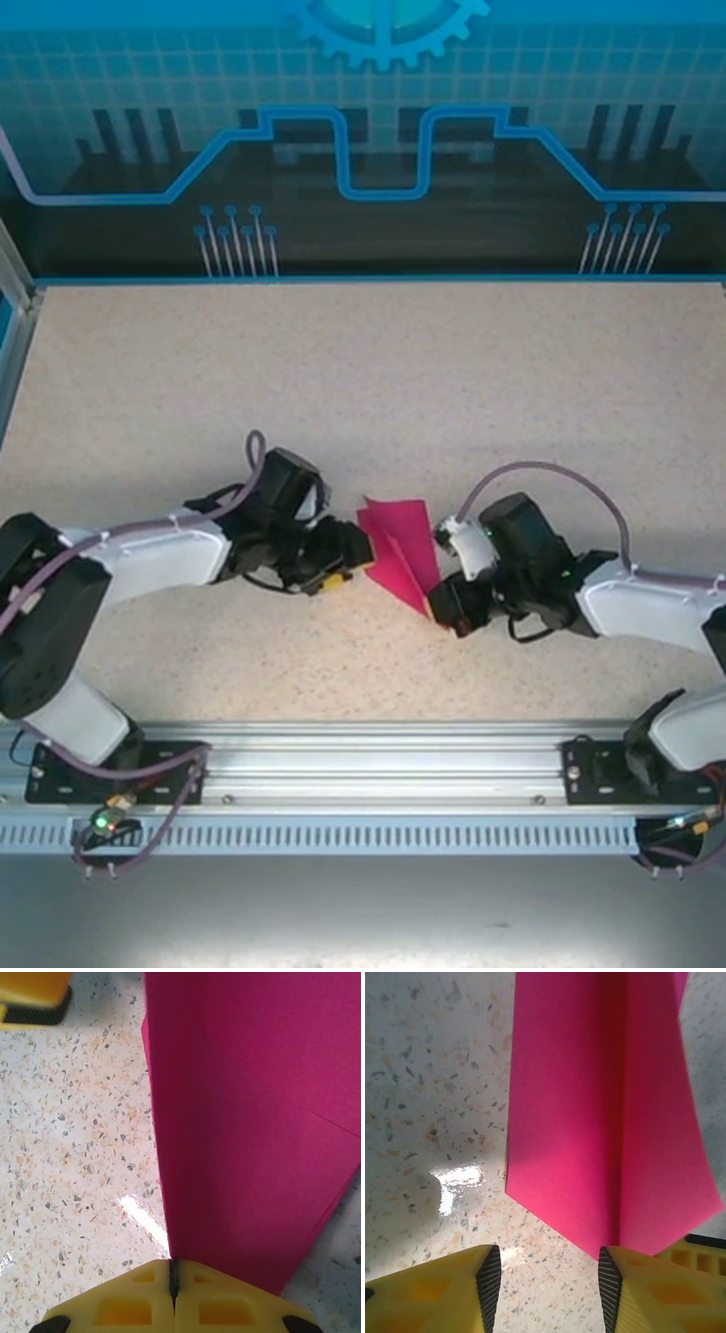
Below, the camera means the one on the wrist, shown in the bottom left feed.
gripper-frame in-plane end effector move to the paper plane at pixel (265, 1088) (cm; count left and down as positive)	(-2.6, -4.5)
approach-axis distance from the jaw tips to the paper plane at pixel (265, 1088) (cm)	3.0
